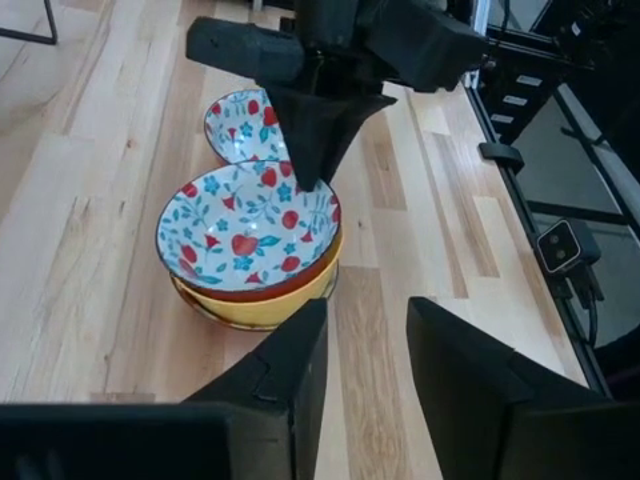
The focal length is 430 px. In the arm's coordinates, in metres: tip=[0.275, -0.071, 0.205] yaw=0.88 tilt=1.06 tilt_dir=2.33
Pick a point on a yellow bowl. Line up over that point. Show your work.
Yellow bowl: at (252, 300)
Where the gripper would land: below the picture
Gap right in the picture ≈ -0.030 m
Gap up in the picture ≈ 0.076 m
Picture right, in the arm's axes = (cos(yaw), sin(yaw)) = (cos(0.88), sin(0.88)) = (0.637, 0.771)
Picture up, in the arm's axes = (-sin(yaw), cos(yaw)) = (-0.771, 0.637)
Move = gap right × picture right + gap up × picture up = -0.030 × (0.637, 0.771) + 0.076 × (-0.771, 0.637) = (-0.078, 0.025) m
New position = tip + move = (0.275, -0.071) + (-0.078, 0.025) = (0.197, -0.046) m
Distance to move = √((-0.078)² + 0.025²) = 0.082 m
Lined up before moving (within 0.02 m)? 0.082 ≥ 0.02, so no
